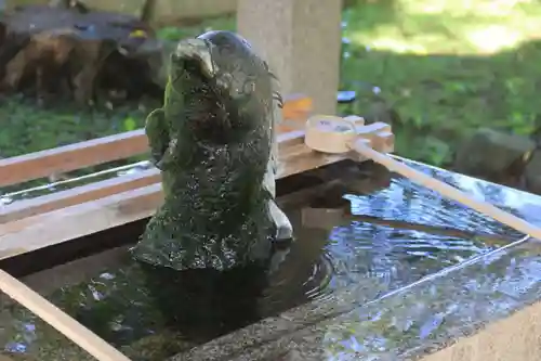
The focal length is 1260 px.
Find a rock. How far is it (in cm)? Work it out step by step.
Pixel: (493, 155)
Opposite edges: (454, 159), (532, 151)
Apparent size = sqrt((532 - 454)**2 + (159 - 151)**2) = 78 px
True size ~ 26.9 cm
Depth = focal length * true size / apparent size = 1260 * 26.9 / 78 = 434.5 cm
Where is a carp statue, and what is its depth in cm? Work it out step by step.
Pixel: (213, 166)
Opposite edges: (200, 305), (226, 31)
Apparent size = sqrt((226 - 200)**2 + (305 - 31)**2) = 275 px
True size ~ 45.9 cm
Depth = focal length * true size / apparent size = 1260 * 45.9 / 275 = 210.3 cm
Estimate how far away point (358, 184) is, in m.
2.55
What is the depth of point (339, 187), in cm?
252.1
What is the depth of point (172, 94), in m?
2.06
